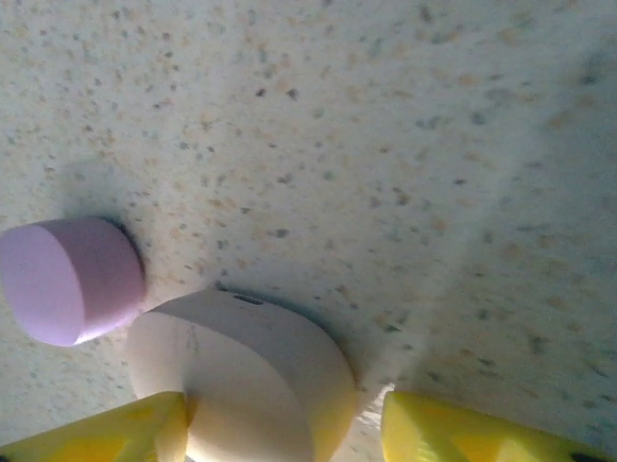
Q1. Say how far the tool tip is from the purple case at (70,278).
A. 7 centimeters
B. 13 centimeters
A1. A

